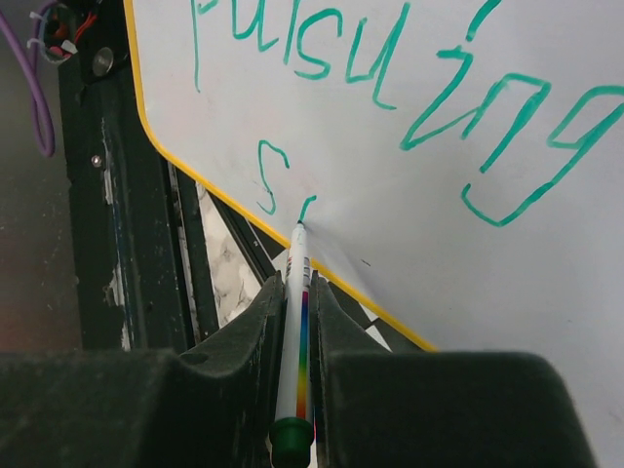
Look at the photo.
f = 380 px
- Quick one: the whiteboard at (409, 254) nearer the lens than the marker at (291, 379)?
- no
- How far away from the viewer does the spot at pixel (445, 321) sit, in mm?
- 187 millimeters
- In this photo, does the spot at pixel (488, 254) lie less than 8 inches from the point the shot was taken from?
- yes
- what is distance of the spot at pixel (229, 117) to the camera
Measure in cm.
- 20.4 centimeters
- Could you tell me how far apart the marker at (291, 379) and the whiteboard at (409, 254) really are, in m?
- 0.103 meters
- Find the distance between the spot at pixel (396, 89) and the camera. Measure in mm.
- 141 millimeters
